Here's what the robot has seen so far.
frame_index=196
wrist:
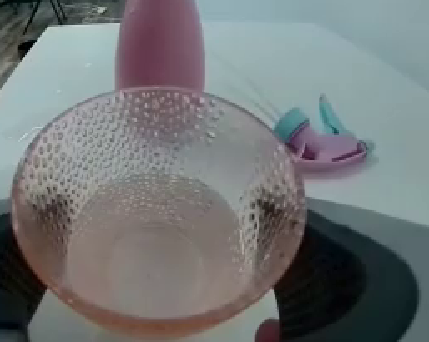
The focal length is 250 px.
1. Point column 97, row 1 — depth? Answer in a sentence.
Along the camera's viewing axis, point column 97, row 1 is 292.5 centimeters out.
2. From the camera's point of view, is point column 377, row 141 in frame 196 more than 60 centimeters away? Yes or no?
no
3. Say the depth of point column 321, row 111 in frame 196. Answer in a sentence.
Point column 321, row 111 in frame 196 is at a depth of 26.6 centimeters.
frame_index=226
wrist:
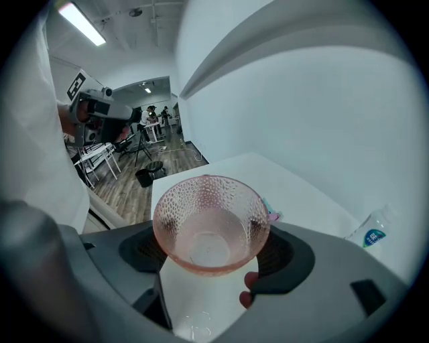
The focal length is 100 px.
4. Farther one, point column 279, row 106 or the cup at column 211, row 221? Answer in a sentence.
Comparing point column 279, row 106 with the cup at column 211, row 221, the object at greater depth is point column 279, row 106.
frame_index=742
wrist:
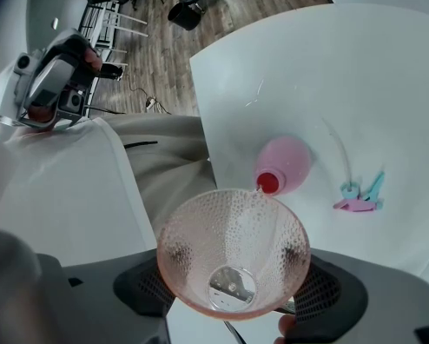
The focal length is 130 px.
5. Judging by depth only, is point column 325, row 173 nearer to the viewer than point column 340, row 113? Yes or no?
no
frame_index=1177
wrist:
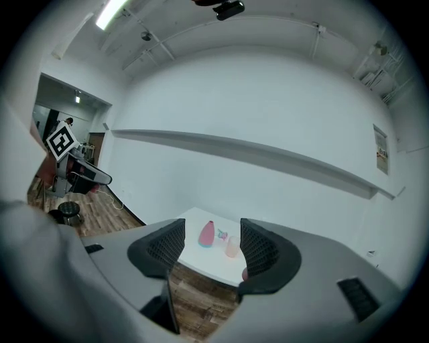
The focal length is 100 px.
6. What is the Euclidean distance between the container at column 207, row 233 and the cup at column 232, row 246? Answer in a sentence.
The segment joining the container at column 207, row 233 and the cup at column 232, row 246 has a length of 14.4 centimeters.
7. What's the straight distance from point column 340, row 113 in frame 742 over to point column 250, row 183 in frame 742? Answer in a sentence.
The direct distance between point column 340, row 113 in frame 742 and point column 250, row 183 in frame 742 works out to 22.5 centimeters.
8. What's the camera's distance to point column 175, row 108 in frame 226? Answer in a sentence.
Measured from the camera, point column 175, row 108 in frame 226 is 414.7 centimeters away.
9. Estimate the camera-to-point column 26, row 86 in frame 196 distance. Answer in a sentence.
The camera is separated from point column 26, row 86 in frame 196 by 23.8 centimeters.
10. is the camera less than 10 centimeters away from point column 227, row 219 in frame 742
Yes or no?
yes
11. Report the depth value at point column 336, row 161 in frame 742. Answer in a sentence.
The depth of point column 336, row 161 in frame 742 is 17.3 centimeters.
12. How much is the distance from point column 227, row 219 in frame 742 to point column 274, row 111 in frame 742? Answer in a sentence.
As the crow flies, point column 227, row 219 in frame 742 to point column 274, row 111 in frame 742 is 22.6 centimeters.
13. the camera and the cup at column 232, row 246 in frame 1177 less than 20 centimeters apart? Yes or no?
no
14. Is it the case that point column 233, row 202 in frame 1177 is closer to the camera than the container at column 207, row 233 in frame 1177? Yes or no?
no
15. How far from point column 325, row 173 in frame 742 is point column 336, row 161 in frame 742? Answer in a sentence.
Taking depth into account, point column 336, row 161 in frame 742 and point column 325, row 173 in frame 742 are 3.1 centimeters apart.
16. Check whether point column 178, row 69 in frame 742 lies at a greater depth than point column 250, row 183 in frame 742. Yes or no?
yes
